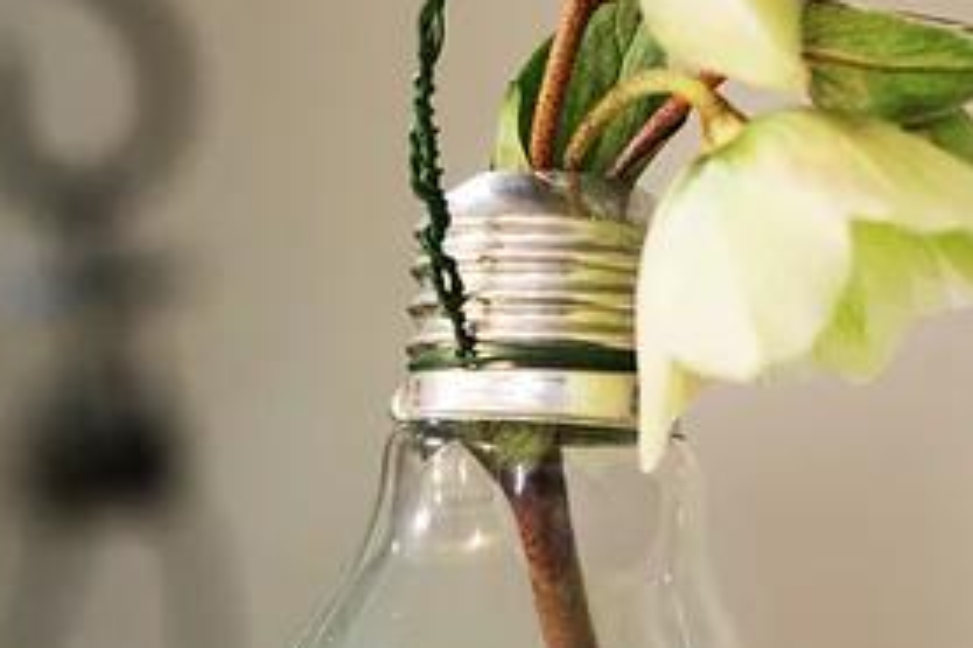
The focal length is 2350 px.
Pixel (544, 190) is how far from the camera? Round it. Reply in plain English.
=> The estimated depth of pixel (544, 190) from the camera is 25 cm.
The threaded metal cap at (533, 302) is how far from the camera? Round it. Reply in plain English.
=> The estimated depth of the threaded metal cap at (533, 302) from the camera is 24 cm.
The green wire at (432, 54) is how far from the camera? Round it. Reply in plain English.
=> The estimated depth of the green wire at (432, 54) from the camera is 23 cm.
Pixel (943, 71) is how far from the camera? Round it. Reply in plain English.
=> The estimated depth of pixel (943, 71) from the camera is 23 cm.
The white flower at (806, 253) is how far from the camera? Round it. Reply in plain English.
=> The estimated depth of the white flower at (806, 253) from the camera is 21 cm.
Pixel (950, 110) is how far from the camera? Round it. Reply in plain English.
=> The estimated depth of pixel (950, 110) from the camera is 23 cm.
